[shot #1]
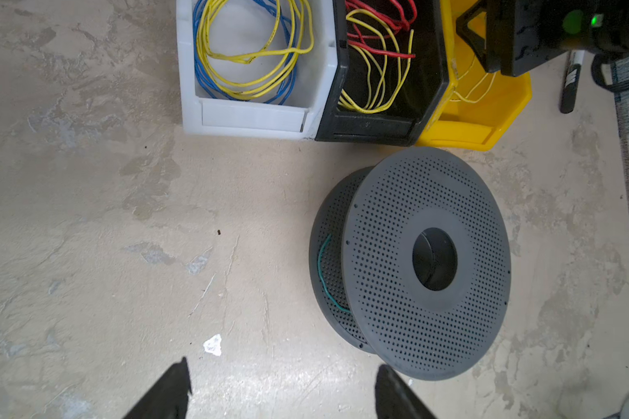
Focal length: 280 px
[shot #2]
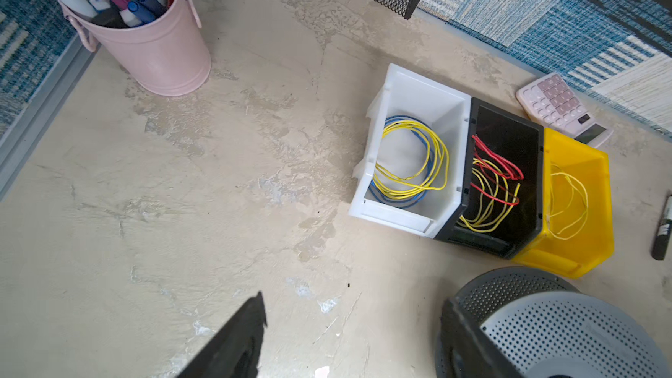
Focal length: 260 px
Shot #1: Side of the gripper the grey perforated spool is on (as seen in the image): right
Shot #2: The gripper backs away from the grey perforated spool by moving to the left.
